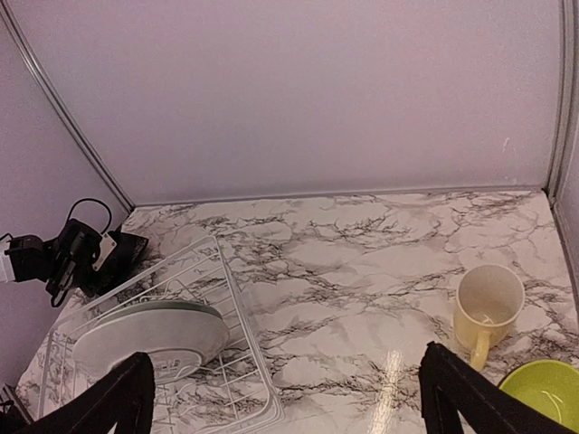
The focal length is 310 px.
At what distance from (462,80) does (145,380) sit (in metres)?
0.533

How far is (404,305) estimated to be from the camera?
41.2 centimetres

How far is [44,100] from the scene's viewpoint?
718 millimetres

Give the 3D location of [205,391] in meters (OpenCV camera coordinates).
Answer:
(-0.115, 0.269, 0.413)

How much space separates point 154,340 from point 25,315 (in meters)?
0.675

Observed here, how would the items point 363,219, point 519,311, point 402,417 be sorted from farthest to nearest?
1. point 363,219
2. point 402,417
3. point 519,311

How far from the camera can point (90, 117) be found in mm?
768

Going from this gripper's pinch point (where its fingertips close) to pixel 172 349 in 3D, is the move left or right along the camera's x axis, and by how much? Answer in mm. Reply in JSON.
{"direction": "left", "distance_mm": 128}

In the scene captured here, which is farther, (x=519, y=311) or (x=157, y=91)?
(x=157, y=91)

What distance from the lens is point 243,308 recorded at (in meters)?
0.476

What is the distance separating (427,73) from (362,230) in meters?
0.294

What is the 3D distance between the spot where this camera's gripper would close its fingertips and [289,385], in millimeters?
342

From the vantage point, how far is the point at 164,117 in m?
0.679

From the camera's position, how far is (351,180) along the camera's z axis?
0.629 m

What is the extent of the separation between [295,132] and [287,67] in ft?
0.442

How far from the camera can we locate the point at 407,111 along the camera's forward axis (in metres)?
0.483

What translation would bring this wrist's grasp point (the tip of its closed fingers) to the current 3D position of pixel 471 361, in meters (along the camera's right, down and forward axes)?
(0.192, 0.097, 0.158)

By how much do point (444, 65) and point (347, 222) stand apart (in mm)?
328

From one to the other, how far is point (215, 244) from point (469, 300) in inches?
19.94

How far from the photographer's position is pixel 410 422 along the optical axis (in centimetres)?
29.1

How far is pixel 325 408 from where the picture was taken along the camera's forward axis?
344mm

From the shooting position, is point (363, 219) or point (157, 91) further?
point (157, 91)

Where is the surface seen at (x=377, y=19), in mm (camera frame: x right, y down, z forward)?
(145, -296, 393)

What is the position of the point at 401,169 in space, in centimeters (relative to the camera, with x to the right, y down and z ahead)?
(23.0, -8.7, 56.7)

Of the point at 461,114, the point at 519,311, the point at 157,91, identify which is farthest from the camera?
the point at 157,91

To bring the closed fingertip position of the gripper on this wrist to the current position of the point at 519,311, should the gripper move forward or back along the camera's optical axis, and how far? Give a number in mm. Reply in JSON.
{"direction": "forward", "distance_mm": 148}

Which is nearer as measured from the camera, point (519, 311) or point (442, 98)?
point (519, 311)
